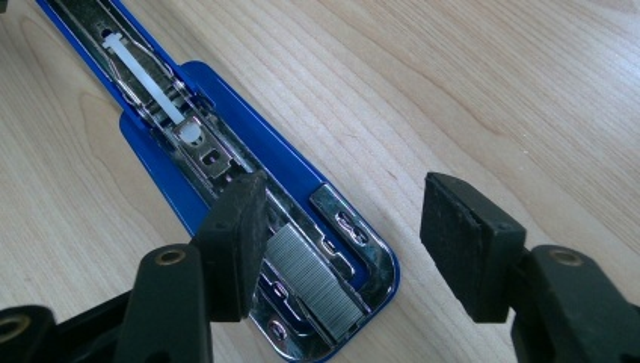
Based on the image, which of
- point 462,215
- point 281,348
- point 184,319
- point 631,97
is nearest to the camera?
point 184,319

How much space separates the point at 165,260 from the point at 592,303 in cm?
7.7

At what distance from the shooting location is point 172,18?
16.5 centimetres

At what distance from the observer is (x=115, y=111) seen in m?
0.154

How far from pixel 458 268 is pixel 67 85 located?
0.617 feet

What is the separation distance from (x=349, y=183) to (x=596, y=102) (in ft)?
0.382

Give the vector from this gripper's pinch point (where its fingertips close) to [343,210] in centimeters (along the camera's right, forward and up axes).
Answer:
(0.1, 2.0, -0.5)

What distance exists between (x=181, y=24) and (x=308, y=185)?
107mm

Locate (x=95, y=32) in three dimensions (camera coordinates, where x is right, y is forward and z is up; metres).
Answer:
(-0.090, 0.131, 0.060)

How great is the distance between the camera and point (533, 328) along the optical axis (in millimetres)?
63

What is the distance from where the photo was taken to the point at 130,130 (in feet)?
0.450

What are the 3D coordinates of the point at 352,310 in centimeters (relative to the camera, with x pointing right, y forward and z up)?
(1.2, 12.1, -4.8)

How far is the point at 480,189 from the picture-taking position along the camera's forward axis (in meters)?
0.138

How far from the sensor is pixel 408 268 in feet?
0.432

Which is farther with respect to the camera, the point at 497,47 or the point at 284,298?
the point at 497,47

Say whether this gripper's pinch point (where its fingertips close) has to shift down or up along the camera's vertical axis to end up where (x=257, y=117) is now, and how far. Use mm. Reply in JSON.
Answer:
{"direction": "up", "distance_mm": 34}

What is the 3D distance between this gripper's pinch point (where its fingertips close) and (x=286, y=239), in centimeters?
3.1

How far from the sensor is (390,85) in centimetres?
15.1

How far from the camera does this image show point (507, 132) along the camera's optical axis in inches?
5.65

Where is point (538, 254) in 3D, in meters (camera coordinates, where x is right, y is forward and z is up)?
(0.044, 0.065, -0.015)

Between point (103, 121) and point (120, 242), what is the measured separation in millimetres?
58

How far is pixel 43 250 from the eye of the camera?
14.0 cm

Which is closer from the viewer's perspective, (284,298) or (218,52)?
(284,298)

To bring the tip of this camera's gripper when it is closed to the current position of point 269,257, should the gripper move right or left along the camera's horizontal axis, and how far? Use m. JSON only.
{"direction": "left", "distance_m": 0.028}

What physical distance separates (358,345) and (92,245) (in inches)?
4.66

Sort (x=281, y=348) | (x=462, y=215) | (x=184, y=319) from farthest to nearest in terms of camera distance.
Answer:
(x=281, y=348) → (x=462, y=215) → (x=184, y=319)
